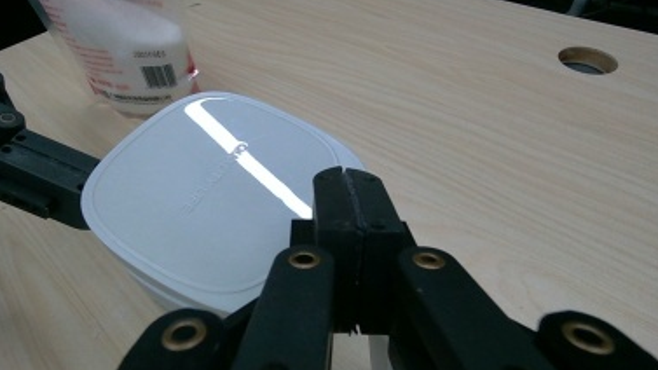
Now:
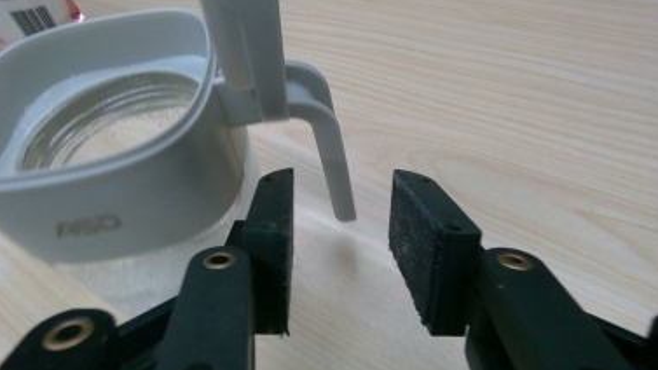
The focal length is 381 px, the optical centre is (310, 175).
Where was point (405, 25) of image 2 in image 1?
[494, 116]
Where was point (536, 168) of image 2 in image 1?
[624, 299]
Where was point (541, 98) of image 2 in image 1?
[631, 222]
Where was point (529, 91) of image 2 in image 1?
[618, 212]
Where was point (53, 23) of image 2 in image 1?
[173, 78]
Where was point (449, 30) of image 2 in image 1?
[538, 129]
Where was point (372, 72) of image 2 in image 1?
[462, 164]
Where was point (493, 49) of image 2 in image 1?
[581, 158]
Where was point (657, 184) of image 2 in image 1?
out of view
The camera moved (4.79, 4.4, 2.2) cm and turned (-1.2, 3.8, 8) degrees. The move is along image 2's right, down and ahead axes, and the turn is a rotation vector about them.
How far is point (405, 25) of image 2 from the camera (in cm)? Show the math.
Match in image 1: (494, 116)
Lens distortion: small
With the camera's turn undone = (494, 116) rotated by (1.2, -3.8, -8) degrees = (454, 87)
Parallax in y = 87 - 25 = 62 px
Pixels from centre = 87 - 175 = -88 px
Depth = (focal length * move down - pixels from centre * move ahead) / parallax = (381 * 4.4 - (-88) * 2.2) / 62 = (1676.4 - (-193.6)) / 62 = 1870 / 62 = 30.2 cm
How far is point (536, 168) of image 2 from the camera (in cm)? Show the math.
Match in image 1: (624, 299)
Lens distortion: small
With the camera's turn undone = (624, 299) rotated by (1.2, -3.8, -8) degrees = (595, 244)
Parallax in y = 244 - 168 = 76 px
Pixels from centre = 244 - 175 = 69 px
Depth = (focal length * move down - pixels from centre * move ahead) / parallax = (381 * 4.4 - 69 * 2.2) / 76 = (1676.4 - 151.8) / 76 = 1524.6 / 76 = 20.1 cm
